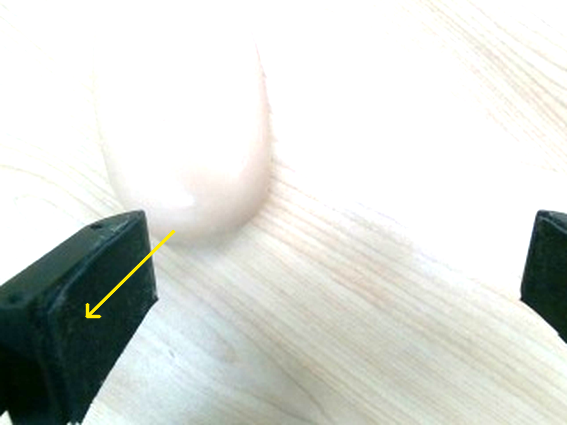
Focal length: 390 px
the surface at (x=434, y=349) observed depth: 14.3 cm
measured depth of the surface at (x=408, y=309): 14.4 cm
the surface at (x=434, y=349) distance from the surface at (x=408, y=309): 1.9 cm
